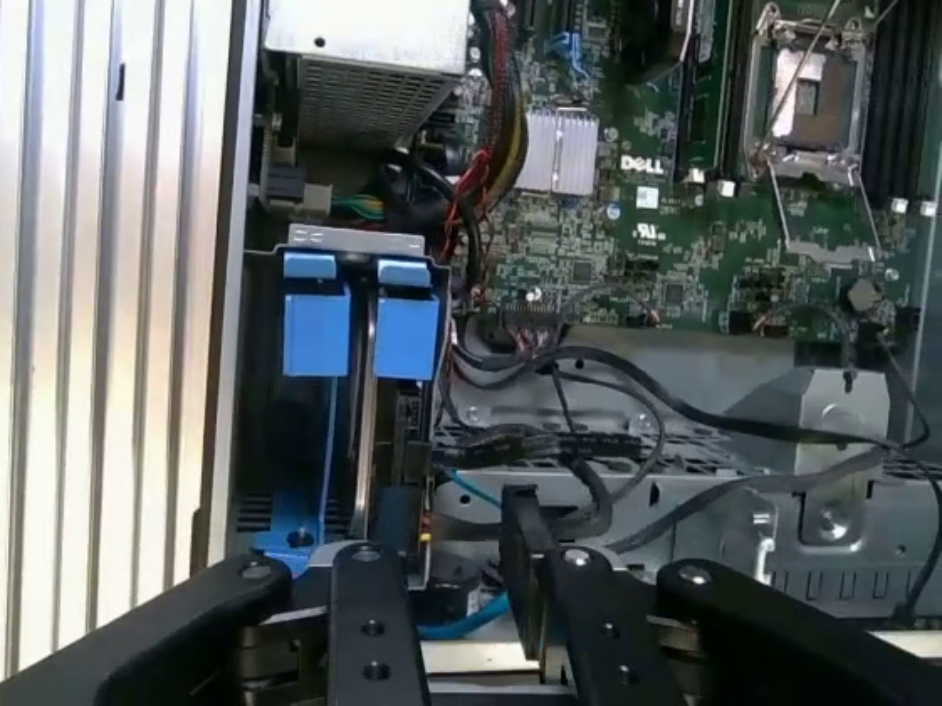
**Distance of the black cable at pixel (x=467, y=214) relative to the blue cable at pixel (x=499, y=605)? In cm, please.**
15.1 centimeters

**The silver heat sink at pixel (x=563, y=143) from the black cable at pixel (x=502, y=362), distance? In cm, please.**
12.1 centimeters

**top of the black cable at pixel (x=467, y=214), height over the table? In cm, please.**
11.2 centimeters

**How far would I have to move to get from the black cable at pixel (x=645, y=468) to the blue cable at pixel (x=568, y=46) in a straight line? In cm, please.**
21.7 centimeters

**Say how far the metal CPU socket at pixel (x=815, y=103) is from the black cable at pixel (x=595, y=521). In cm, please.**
28.8 centimeters

